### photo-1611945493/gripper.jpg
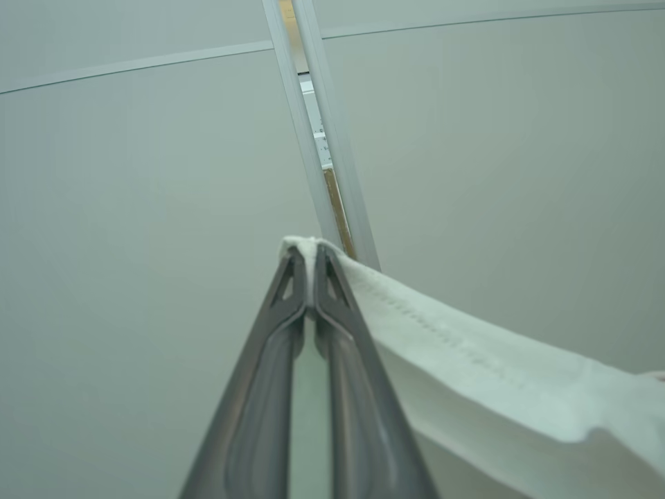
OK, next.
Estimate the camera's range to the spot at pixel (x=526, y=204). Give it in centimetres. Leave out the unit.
70.9
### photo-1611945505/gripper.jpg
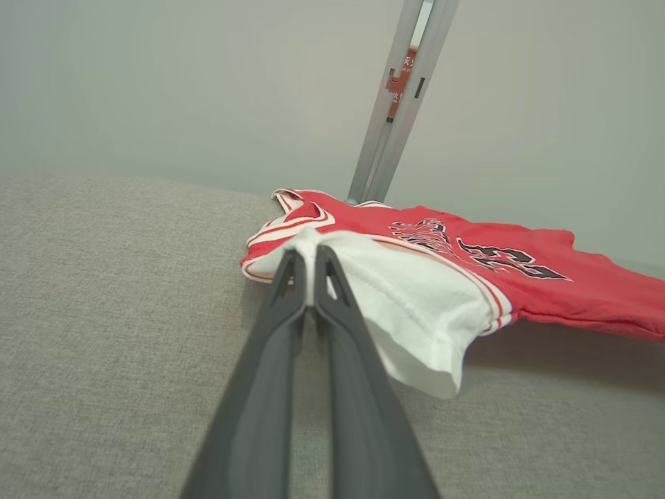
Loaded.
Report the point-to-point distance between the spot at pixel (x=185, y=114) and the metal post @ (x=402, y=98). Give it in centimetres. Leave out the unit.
40.2
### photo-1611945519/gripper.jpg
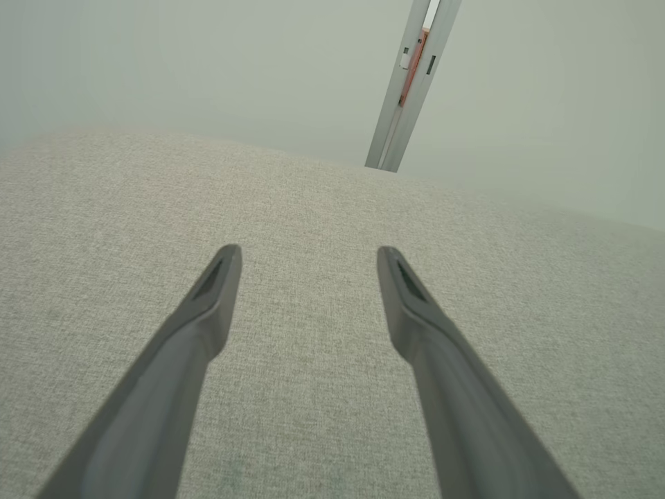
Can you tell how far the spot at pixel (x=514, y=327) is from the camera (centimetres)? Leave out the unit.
26.6
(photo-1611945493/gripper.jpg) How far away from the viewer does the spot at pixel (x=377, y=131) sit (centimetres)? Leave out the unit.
64.5
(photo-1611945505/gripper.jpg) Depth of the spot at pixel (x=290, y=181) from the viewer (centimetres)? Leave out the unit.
69.4
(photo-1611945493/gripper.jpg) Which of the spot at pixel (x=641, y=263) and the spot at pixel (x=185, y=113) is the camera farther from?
spot at pixel (x=641, y=263)
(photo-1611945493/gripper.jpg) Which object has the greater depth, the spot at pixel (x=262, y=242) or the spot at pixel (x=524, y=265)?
spot at pixel (x=524, y=265)
